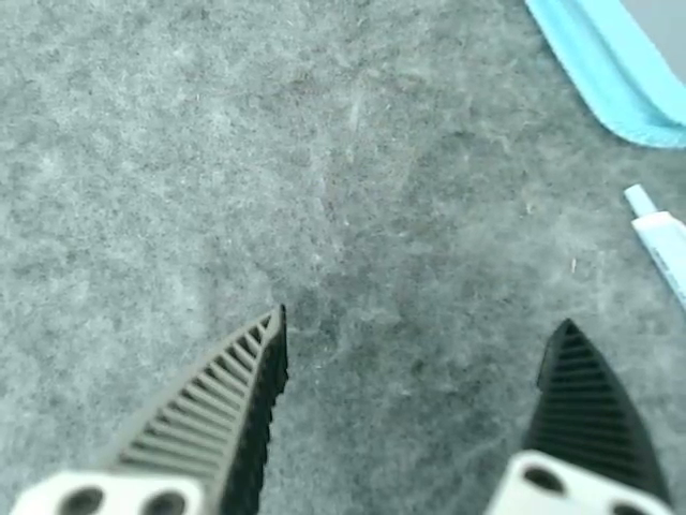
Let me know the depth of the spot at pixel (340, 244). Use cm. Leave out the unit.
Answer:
14.8
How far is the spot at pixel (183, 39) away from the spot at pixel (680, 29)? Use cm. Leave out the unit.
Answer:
16.1
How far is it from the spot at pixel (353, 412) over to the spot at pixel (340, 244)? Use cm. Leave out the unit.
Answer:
5.0
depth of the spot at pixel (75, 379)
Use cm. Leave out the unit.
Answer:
14.3
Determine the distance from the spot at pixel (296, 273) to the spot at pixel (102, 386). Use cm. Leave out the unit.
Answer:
6.5
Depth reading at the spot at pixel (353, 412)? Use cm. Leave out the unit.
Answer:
14.2
